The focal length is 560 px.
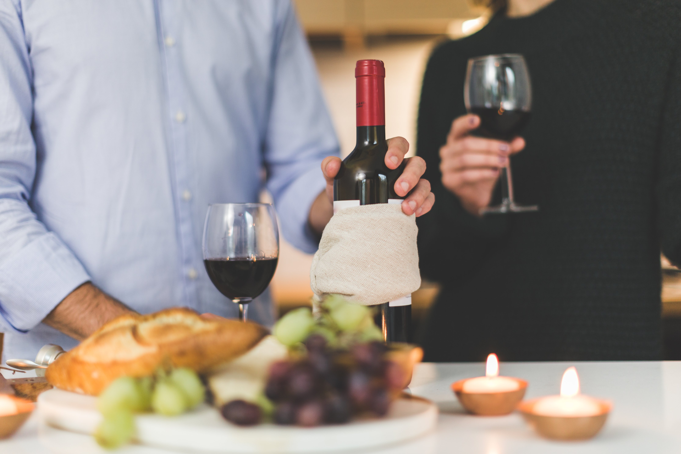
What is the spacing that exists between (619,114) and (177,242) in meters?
0.91

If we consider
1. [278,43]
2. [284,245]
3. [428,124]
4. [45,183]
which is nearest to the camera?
[45,183]

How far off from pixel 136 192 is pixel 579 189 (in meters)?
0.89

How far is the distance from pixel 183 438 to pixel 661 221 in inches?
40.6

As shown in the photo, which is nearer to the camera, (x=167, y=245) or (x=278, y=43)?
(x=167, y=245)

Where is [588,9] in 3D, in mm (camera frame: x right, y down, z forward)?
(544, -477, 1226)

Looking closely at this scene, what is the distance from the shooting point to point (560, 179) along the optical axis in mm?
1214

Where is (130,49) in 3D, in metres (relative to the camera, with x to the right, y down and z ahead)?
(-0.38, -0.32, 1.00)

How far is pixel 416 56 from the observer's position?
3.18 metres

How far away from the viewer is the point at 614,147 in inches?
45.1

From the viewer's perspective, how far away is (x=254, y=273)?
693 millimetres

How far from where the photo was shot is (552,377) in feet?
2.31

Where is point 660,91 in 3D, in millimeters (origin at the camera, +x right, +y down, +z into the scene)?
(635, -268, 1109)

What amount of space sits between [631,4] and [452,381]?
94 cm

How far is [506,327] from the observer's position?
4.17 ft

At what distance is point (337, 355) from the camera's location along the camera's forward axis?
0.40 metres

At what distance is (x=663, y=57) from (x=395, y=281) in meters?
0.88

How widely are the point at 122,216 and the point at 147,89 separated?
0.24m

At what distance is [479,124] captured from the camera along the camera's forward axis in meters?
1.05

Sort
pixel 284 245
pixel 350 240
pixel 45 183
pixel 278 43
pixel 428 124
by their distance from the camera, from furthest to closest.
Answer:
pixel 284 245, pixel 428 124, pixel 278 43, pixel 45 183, pixel 350 240

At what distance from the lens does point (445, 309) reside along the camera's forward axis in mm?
1397

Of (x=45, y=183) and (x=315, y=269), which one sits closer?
(x=315, y=269)
